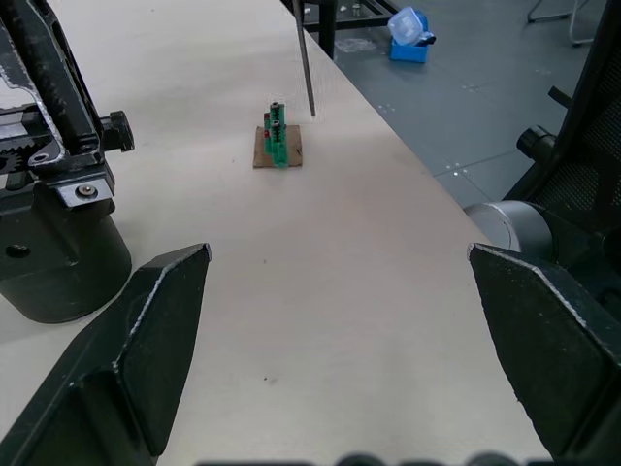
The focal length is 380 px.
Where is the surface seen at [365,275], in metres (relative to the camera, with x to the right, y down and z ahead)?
(0.023, 0.019, 0.165)

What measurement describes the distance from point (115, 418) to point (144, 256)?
122 millimetres

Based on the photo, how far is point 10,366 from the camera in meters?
0.137

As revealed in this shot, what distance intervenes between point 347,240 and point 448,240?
0.155 feet

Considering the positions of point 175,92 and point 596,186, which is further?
point 596,186

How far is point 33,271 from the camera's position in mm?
123

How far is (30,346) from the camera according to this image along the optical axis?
14.3cm

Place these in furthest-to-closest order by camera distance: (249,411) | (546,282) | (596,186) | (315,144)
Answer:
(596,186), (315,144), (249,411), (546,282)

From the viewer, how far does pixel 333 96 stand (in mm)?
269

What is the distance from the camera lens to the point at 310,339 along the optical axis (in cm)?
14.5

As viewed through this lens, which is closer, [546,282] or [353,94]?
[546,282]

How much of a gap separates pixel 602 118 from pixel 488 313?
0.460 metres

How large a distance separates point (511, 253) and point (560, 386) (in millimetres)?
27

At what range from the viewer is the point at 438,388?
0.434 ft

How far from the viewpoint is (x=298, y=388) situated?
0.132 metres

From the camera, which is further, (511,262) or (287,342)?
(287,342)

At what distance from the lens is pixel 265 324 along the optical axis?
0.149 m

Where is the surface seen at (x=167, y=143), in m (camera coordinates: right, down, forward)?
(-0.088, -0.054, 0.232)

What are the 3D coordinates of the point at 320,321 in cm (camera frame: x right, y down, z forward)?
(0.4, 3.5, 15.0)

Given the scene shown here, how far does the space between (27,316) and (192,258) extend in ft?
0.336

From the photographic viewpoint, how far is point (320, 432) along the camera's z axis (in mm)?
123

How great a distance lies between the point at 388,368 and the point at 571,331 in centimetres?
8.3

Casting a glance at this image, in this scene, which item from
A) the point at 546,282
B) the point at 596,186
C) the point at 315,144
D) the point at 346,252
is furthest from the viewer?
the point at 596,186
